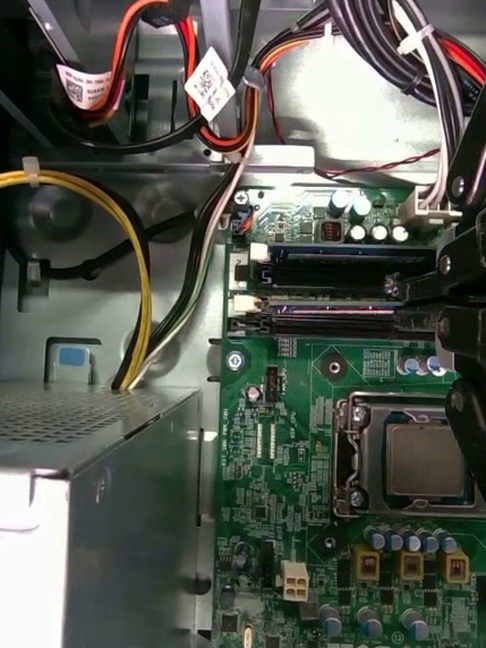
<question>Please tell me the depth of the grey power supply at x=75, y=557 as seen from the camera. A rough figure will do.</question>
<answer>6 cm</answer>
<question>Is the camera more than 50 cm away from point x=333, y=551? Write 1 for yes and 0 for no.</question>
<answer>0</answer>
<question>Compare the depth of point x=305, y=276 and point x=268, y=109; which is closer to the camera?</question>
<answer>Point x=305, y=276</answer>
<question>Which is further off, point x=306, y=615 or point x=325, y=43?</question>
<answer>Point x=325, y=43</answer>
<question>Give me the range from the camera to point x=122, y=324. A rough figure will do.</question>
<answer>21 cm</answer>
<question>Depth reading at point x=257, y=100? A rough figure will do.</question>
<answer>18 cm</answer>
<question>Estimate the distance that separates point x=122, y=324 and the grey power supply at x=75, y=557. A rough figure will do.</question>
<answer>16 cm</answer>
